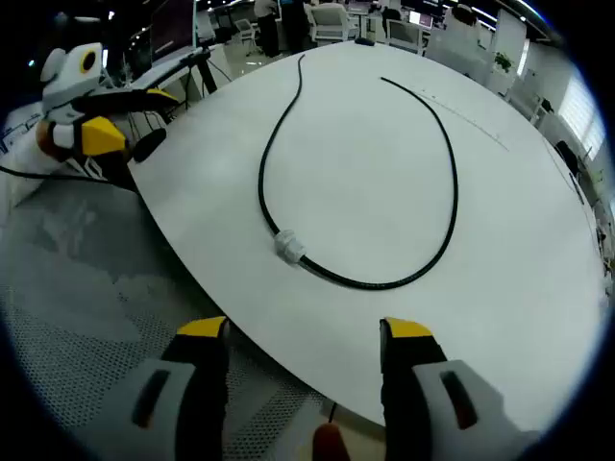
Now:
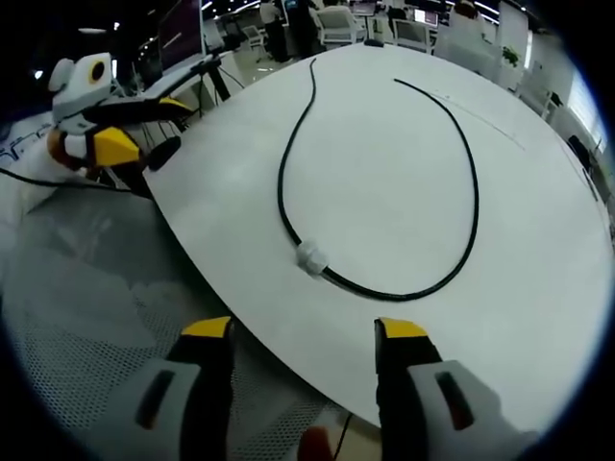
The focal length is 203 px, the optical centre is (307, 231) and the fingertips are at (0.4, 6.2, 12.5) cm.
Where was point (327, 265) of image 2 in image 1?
[304, 253]
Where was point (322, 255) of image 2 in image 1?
[299, 245]
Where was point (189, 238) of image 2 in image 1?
[173, 231]
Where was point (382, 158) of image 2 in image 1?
[364, 154]
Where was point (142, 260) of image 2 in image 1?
[126, 253]
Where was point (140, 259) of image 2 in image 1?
[125, 252]
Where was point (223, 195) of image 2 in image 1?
[206, 187]
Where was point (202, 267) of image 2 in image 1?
[185, 259]
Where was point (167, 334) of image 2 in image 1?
[152, 328]
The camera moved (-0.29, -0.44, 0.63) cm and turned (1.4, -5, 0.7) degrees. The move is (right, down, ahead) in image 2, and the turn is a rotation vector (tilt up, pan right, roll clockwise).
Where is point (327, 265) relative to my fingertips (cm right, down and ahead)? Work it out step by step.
Same point in image 1: (304, 253)
Lens distortion: small
With the camera's turn undone = (304, 253) rotated by (-1.4, 5, -0.7) degrees = (322, 258)
Parallax in y = 258 - 265 = -7 px, too small to triangulate
Estimated depth ≈ 18.7 cm
Right of the camera = (x - centre x) · depth / focal length = (327 - 307) · 18.7 / 203 = 1.8 cm
Down from the camera = (y - centre y) · depth / focal length = (265 - 231) · 18.7 / 203 = 3.1 cm
Offset = (right, down, depth) - fingertips = (1.8, 3.1, 18.7) - (0.4, 6.2, 12.5) = (1.4, -3.1, 6.2) cm
Would closing now pinch that exact spot? no
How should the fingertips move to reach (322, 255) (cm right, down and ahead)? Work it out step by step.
Same point in image 1: (299, 245)
Lens distortion: small
With the camera's turn undone = (299, 245) rotated by (-1.4, 5, -0.7) degrees = (317, 250)
Parallax in x = 317 - 322 = -5 px, too small to triangulate
Estimated depth ≈ 18.7 cm
Right of the camera = (x - centre x) · depth / focal length = (322 - 307) · 18.7 / 203 = 1.4 cm
Down from the camera = (y - centre y) · depth / focal length = (255 - 231) · 18.7 / 203 = 2.2 cm
Offset = (right, down, depth) - fingertips = (1.4, 2.2, 18.7) - (0.4, 6.2, 12.5) = (1.0, -4.0, 6.2) cm
Would closing now pinch that exact spot? no
